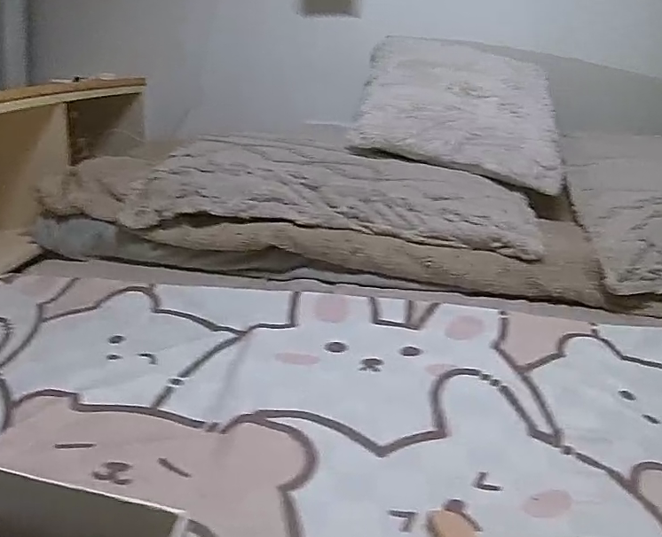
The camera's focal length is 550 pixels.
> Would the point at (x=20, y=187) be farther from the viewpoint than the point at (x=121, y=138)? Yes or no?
no
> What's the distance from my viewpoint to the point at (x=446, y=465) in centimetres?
43.0 cm
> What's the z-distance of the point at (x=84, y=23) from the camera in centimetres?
119.1 cm
